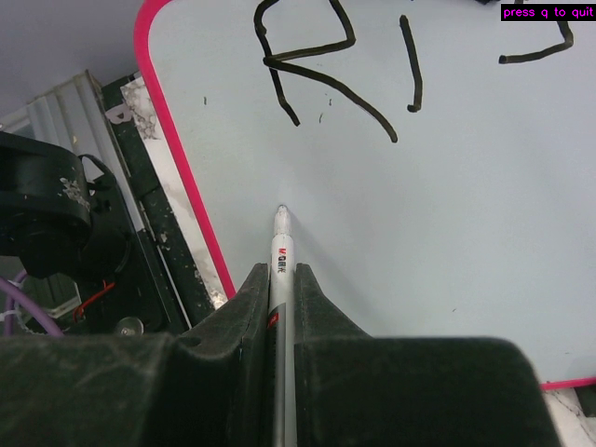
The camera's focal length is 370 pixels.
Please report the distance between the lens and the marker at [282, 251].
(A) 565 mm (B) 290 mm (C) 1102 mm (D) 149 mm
D
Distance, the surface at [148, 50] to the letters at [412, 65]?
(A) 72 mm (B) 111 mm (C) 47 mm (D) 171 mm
B
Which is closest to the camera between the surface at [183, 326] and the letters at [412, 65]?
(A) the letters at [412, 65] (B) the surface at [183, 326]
A
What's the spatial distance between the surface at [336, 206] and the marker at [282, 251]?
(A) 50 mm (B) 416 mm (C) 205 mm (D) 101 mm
A
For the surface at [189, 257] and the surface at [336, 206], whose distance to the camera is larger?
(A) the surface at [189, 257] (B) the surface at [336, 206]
A
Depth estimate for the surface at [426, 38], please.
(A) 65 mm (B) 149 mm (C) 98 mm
B
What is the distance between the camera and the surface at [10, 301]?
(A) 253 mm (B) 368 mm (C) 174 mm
B
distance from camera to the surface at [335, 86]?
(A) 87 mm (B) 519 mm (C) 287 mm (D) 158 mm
D
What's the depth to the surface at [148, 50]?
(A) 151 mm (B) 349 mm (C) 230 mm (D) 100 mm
A
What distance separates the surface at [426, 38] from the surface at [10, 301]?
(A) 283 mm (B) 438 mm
B
